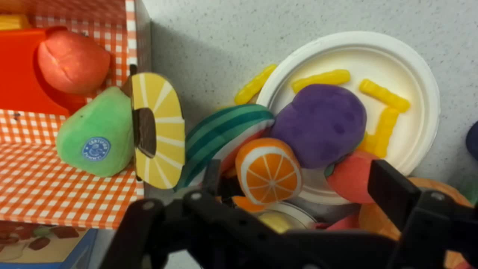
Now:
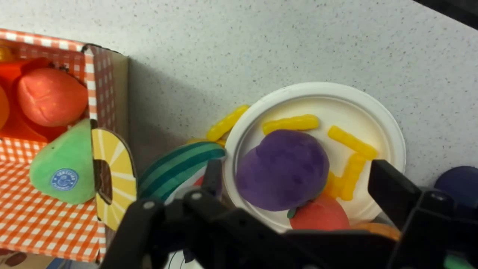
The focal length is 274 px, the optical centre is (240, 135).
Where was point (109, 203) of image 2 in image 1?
[152, 157]
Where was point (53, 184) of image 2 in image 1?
[85, 154]
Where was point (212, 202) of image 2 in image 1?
on the gripper
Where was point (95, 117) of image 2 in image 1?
[135, 62]
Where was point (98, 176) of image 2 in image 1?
[137, 130]
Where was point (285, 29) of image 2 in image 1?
out of view
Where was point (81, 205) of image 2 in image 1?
[109, 178]
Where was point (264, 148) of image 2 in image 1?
[300, 102]
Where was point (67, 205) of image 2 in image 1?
[94, 178]
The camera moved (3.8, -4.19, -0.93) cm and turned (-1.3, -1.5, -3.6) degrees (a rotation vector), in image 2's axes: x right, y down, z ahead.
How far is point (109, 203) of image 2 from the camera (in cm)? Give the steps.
Same point in image 1: (152, 157)
Lens distortion: small
Corrected for the turn = (152, 157) rotated by (1.3, 1.5, 3.6) degrees = (159, 145)
Shift in y = 145 - 203 = -58 px
Pixels from centre = 145 - 135 = 10 px
Depth = (focal length · move down - pixels from centre · move ahead) / shift = (274 · (-4.19) - 10 · (-0.93)) / (-58) = (-1148.06 - (-9.3)) / (-58) = -1138.76 / (-58) = 19.6 cm
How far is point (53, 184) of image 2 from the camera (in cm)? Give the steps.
Same point in image 1: (85, 154)
Lens distortion: small
Corrected for the turn = (85, 154) rotated by (1.3, 1.5, 3.6) degrees = (94, 138)
Shift in y = 138 - 184 = -46 px
Pixels from centre = 138 - 135 = 3 px
Depth = (focal length · move down - pixels from centre · move ahead) / shift = (274 · (-4.19) - 3 · (-0.93)) / (-46) = (-1148.06 - (-2.79)) / (-46) = -1145.27 / (-46) = 24.9 cm
